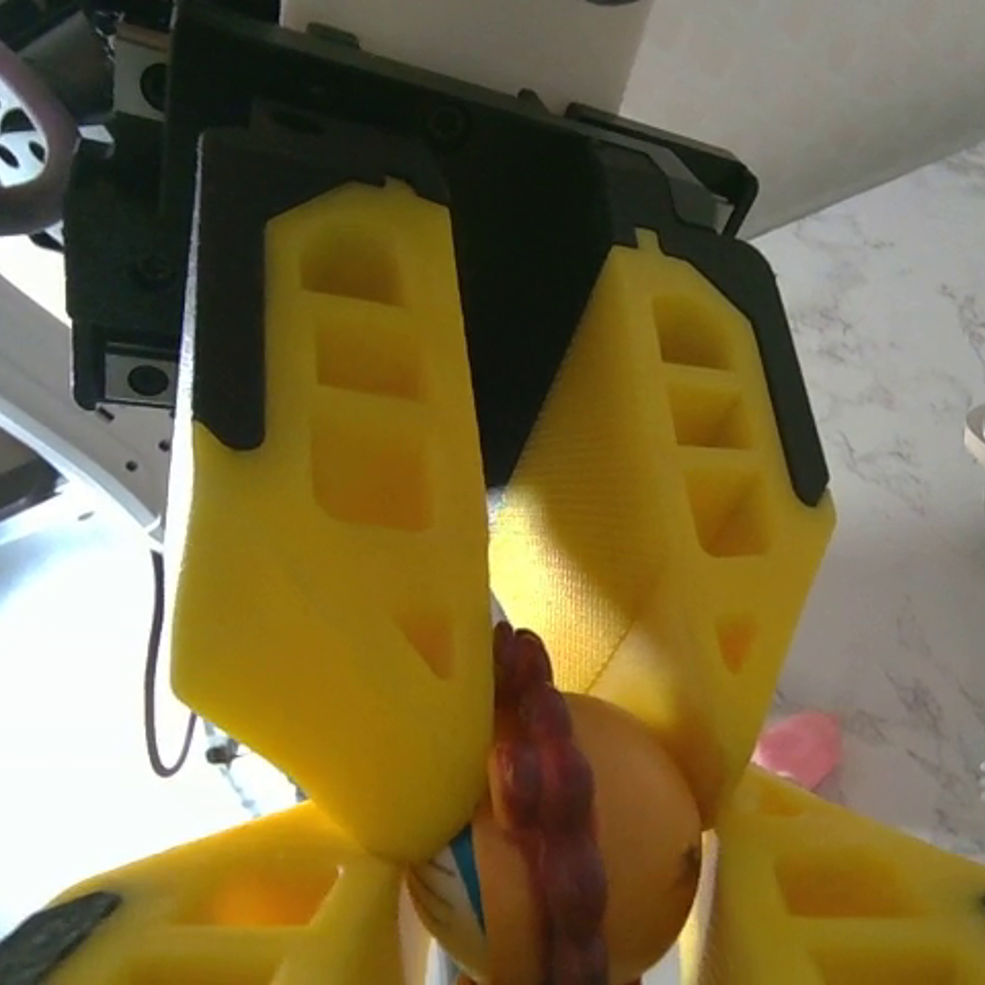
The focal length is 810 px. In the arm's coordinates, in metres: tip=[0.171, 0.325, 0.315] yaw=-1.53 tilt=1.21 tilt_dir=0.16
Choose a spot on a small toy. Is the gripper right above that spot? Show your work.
Small toy: at (799, 750)
Where the gripper would land: (550, 811)
Error right in the image ~ 0.030 m
Error up in the image ~ 0.131 m
Image right, in the arm's axes = (cos(yaw), sin(yaw)) = (cos(-1.53), sin(-1.53)) = (0.041, -0.999)
Image up, in the arm's axes = (-sin(yaw), cos(yaw)) = (0.999, 0.041)
Move = error right * image right + error up * image up = 0.030 * (0.041, -0.999) + 0.131 * (0.999, 0.041) = (0.132, -0.025) m
Goal = tip + move = (0.171, 0.325) + (0.132, -0.025) = (0.303, 0.300) m
Distance to move = sqrt(0.132**2 + (-0.025)**2) = 0.134 m
Lined up (within 0.02 m)? 0.134 >= 0.02, so no
